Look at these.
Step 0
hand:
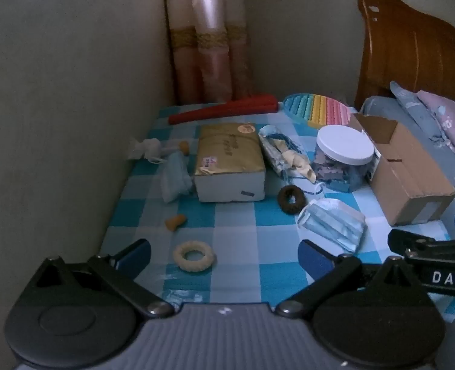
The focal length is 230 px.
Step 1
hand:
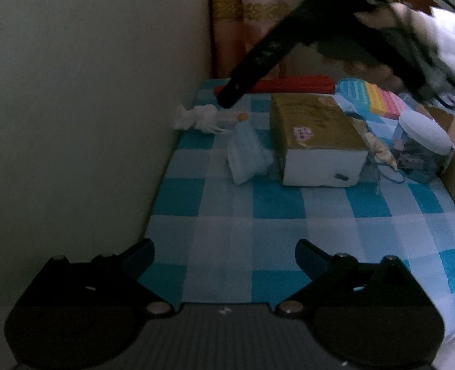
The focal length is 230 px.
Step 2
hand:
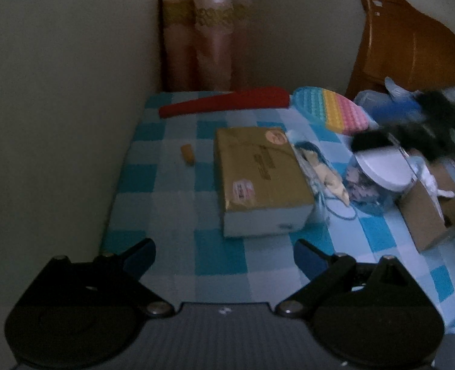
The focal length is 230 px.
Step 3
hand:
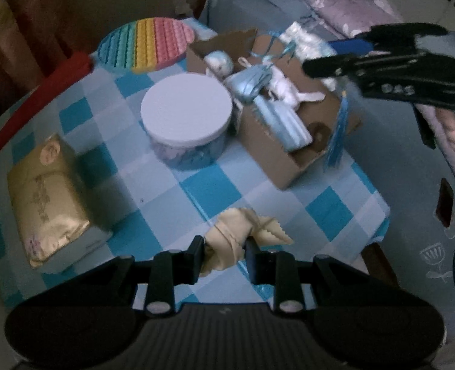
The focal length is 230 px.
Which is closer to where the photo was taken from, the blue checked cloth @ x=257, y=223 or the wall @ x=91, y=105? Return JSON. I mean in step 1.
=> {"value": "wall"}
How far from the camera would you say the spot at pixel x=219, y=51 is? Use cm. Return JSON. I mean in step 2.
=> {"value_cm": 46.6}
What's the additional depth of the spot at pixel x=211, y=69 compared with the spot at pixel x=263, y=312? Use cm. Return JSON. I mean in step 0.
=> {"value_cm": 52.3}
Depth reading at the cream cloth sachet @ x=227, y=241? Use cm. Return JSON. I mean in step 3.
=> {"value_cm": 13.6}
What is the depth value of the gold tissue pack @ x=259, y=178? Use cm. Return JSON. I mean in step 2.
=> {"value_cm": 22.7}
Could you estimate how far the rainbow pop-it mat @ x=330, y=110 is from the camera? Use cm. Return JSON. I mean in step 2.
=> {"value_cm": 45.1}
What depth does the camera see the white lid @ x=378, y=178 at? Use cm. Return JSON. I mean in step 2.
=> {"value_cm": 23.5}
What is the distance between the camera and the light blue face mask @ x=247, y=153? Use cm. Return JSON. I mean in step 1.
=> {"value_cm": 24.5}
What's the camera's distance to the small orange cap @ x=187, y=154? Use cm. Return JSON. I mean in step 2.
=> {"value_cm": 31.9}
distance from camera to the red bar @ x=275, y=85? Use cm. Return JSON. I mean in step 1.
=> {"value_cm": 43.4}
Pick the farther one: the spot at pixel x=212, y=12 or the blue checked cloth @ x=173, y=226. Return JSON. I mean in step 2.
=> {"value": "spot at pixel x=212, y=12"}
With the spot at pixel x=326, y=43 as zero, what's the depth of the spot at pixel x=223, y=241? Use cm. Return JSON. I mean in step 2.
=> {"value_cm": -66.9}
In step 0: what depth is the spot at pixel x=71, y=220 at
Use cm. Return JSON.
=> {"value_cm": 22.3}
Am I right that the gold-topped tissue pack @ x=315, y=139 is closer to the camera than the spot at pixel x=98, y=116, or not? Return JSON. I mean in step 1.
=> {"value": false}
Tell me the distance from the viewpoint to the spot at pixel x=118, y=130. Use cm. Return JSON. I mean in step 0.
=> {"value_cm": 34.4}
